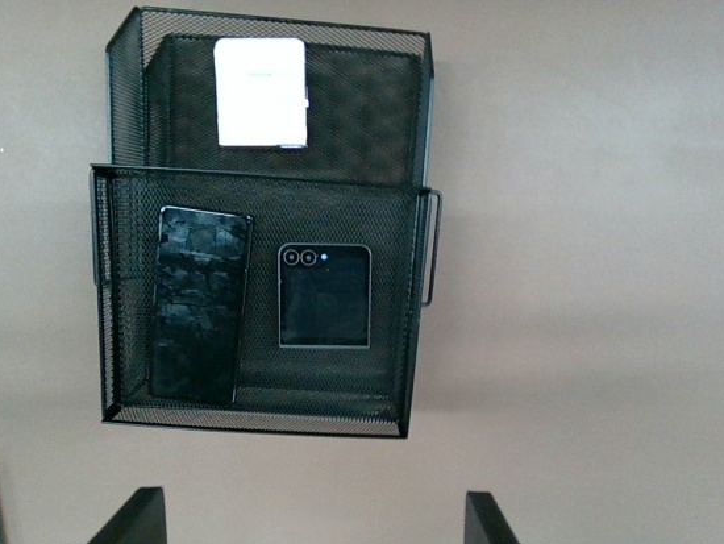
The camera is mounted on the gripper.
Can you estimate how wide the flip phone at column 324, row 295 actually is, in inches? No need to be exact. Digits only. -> 3
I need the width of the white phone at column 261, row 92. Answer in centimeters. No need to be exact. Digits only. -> 8
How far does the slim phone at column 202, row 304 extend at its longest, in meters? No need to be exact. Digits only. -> 0.15
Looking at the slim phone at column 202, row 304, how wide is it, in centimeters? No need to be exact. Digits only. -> 7
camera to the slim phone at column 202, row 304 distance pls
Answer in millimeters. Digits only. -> 399
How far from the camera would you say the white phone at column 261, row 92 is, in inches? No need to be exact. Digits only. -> 17
